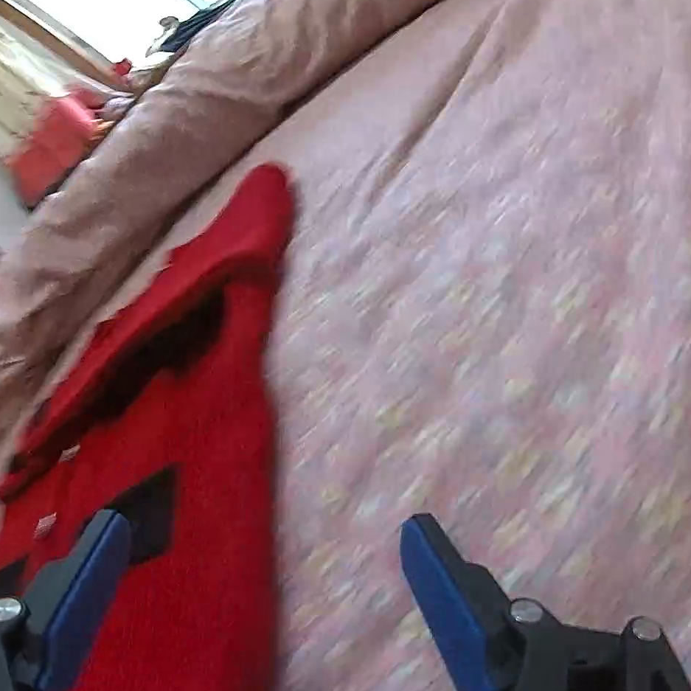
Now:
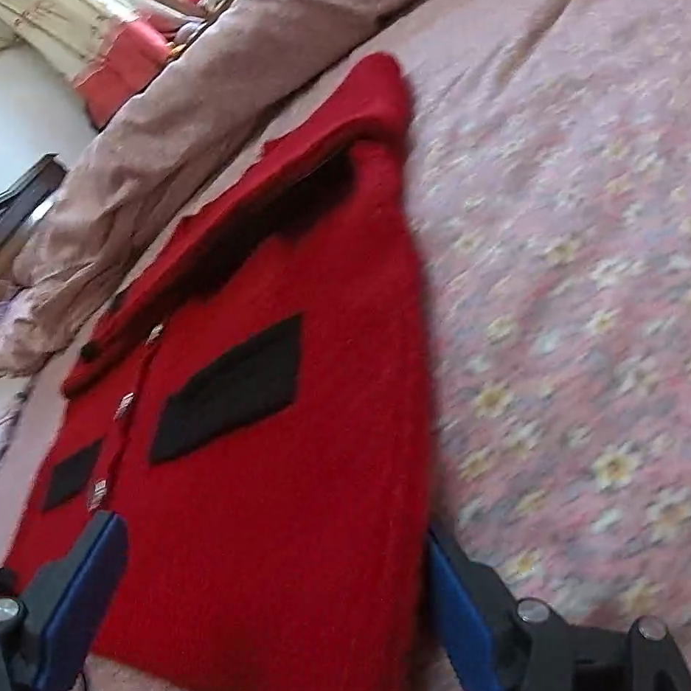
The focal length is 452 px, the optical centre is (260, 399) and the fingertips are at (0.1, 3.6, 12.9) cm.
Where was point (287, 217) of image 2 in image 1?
[175, 350]
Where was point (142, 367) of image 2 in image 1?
[58, 490]
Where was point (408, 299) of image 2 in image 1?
[262, 457]
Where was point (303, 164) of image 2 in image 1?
[184, 302]
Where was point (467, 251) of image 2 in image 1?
[316, 406]
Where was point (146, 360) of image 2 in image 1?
[62, 482]
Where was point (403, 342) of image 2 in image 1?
[256, 500]
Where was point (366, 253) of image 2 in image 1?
[233, 402]
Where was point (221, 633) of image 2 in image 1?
out of view
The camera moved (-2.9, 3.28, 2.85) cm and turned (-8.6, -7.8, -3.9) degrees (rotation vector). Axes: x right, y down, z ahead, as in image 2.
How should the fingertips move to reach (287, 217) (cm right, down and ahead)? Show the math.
Same point in image 1: (175, 350)
Lens distortion: too large to triangulate
Estimated depth ≈ 25.9 cm
Right of the camera ≈ 1.7 cm
Down from the camera ≈ -11.1 cm
From the fingertips = (right, down, depth) - fingertips = (1.7, -11.1, 25.9) - (0.1, 3.6, 12.9) = (1.6, -14.7, 13.0) cm
Between the fingers? no
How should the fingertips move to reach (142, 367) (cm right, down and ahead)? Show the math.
Same point in image 1: (58, 490)
Lens distortion: too large to triangulate
Estimated depth ≈ 33.0 cm
Right of the camera ≈ -8.8 cm
Down from the camera ≈ -2.4 cm
From the fingertips = (right, down, depth) - fingertips = (-8.8, -2.4, 33.0) - (0.1, 3.6, 12.9) = (-8.9, -6.0, 20.1) cm
Between the fingers? no
